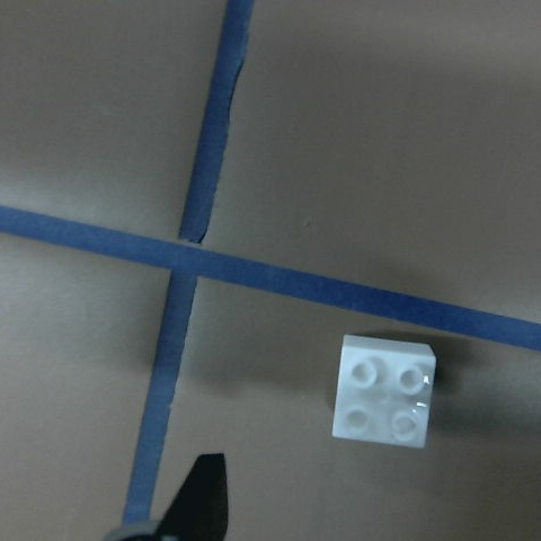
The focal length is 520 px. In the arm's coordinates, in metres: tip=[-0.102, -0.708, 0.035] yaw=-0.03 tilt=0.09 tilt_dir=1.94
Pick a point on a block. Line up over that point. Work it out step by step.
Block: at (386, 377)
Where the gripper would land: (386, 441)
Gap right in the picture ≈ 0.000 m
Gap up in the picture ≈ 0.022 m
Picture right, in the arm's axes = (cos(yaw), sin(yaw)) = (cos(-0.03), sin(-0.03)) = (1.000, -0.030)
Picture up, in the arm's axes = (-sin(yaw), cos(yaw)) = (0.030, 1.000)
Move = gap right × picture right + gap up × picture up = 0.000 × (1.000, -0.030) + 0.022 × (0.030, 1.000) = (0.001, 0.022) m
Goal = tip + move = (-0.102, -0.708) + (0.001, 0.022) = (-0.101, -0.686) m
Length of the move = √(0.001² + 0.022²) = 0.022 m
Already lined up (within 0.02 m)? 0.022 ≥ 0.02, so no
